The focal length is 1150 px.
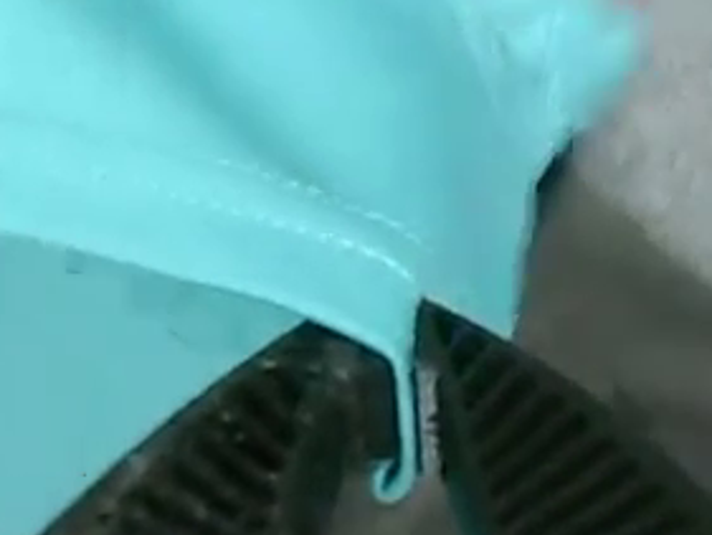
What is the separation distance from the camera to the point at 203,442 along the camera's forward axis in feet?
0.361

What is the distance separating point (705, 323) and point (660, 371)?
0.019 m

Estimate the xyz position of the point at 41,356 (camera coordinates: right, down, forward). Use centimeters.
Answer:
(-6.4, 1.8, 24.9)

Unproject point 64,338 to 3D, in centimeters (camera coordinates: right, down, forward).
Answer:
(-6.0, 1.4, 24.8)

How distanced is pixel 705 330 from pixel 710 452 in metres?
0.034

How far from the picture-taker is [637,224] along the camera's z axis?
1.019ft

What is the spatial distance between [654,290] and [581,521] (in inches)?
8.76

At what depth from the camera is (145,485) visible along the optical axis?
10.5 centimetres

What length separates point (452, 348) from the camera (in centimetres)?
12.6

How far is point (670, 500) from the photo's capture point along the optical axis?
9.8 centimetres

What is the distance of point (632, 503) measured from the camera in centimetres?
9.9

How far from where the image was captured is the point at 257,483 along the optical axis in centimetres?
10.6

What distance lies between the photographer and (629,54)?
319mm

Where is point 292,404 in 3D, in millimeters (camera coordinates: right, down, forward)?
(-6, 13, 117)

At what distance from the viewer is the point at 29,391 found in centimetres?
24.9
